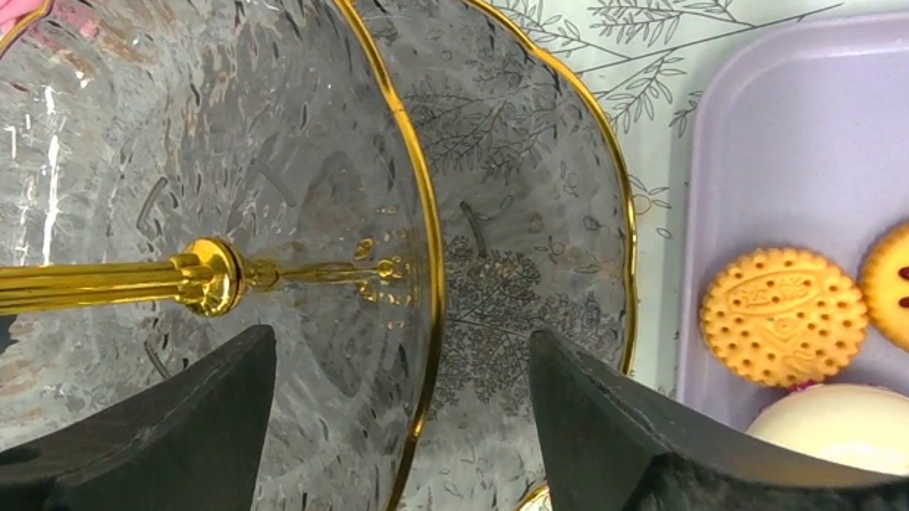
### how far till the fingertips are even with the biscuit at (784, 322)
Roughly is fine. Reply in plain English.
It's 4 cm.

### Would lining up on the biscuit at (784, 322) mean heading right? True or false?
true

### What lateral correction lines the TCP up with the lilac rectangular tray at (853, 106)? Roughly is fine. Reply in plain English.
It's 15 cm right.

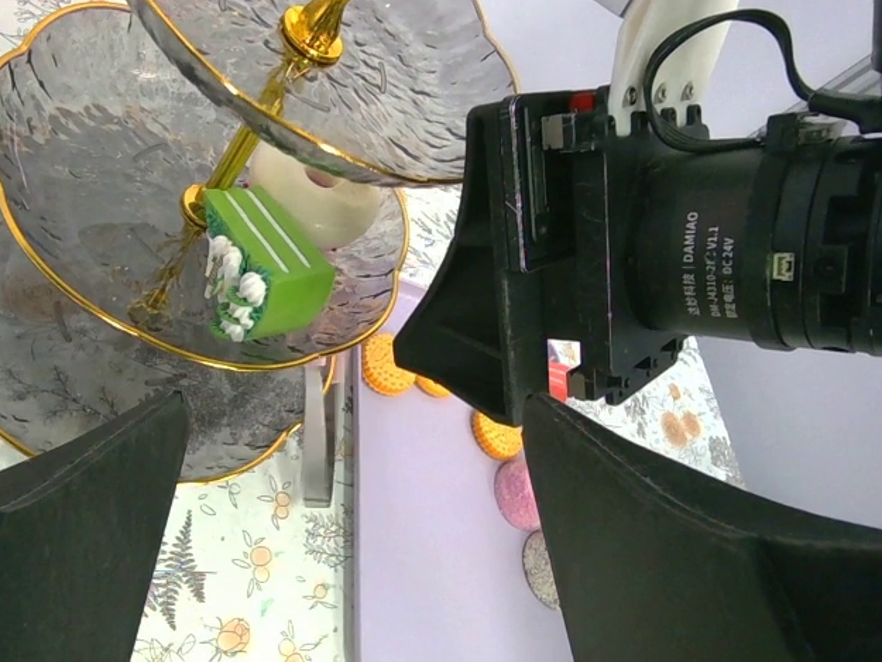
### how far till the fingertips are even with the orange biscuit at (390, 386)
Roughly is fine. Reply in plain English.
It's 17 cm.

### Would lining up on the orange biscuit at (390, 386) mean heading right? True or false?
true

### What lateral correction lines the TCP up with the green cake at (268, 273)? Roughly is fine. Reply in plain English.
It's 4 cm left.

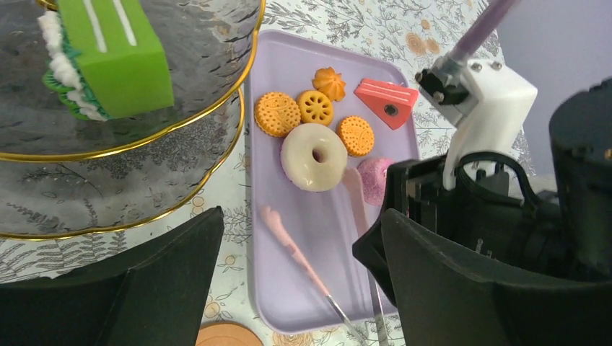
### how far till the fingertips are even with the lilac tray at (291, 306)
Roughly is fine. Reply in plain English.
It's 1 cm.

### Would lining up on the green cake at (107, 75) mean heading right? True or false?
false

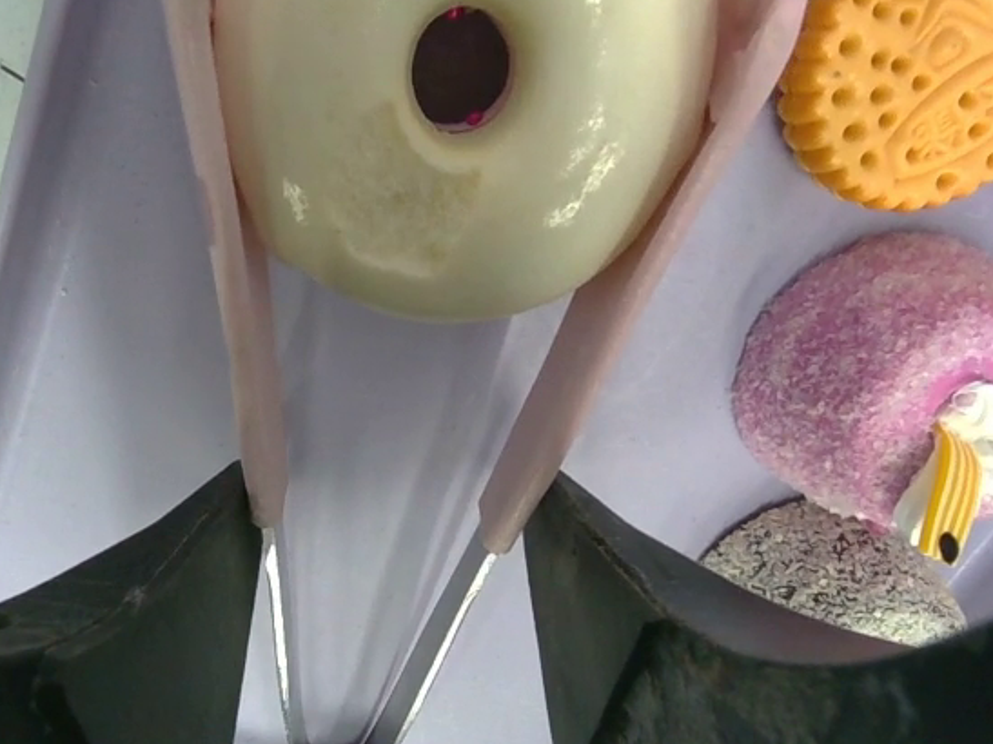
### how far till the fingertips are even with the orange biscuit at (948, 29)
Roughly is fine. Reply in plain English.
It's 4 cm.

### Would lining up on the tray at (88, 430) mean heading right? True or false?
false

